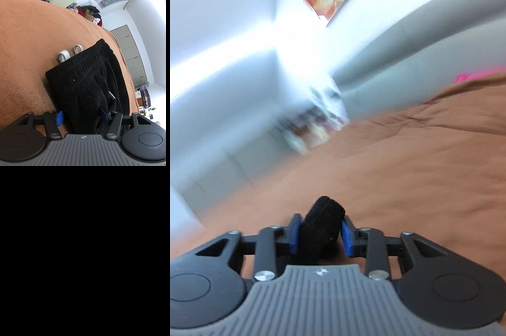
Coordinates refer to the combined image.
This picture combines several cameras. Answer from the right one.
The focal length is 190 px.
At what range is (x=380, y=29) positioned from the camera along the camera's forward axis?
106.9 cm

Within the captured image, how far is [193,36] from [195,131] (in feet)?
5.530

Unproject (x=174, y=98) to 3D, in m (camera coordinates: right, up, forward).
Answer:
(-2.097, 0.941, 1.733)

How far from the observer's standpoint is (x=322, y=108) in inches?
95.47

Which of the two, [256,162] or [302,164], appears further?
[256,162]

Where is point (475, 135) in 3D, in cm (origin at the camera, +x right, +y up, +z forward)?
(27.5, 6.8, 31.3)

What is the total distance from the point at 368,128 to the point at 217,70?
235.2cm

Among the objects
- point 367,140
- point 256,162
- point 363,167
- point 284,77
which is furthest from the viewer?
point 256,162

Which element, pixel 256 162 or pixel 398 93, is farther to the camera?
pixel 256 162

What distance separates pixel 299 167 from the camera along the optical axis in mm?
944

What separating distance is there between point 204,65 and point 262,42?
0.851 meters

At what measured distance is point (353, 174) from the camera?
491 mm

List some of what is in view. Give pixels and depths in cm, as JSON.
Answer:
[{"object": "cover", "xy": [441, 168], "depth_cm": 29.3}]

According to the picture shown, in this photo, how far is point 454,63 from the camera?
678mm

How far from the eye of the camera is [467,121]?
0.380 m

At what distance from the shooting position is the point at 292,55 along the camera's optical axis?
2129mm

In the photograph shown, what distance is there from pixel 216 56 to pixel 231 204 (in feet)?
6.513

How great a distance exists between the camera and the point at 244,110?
10.245ft
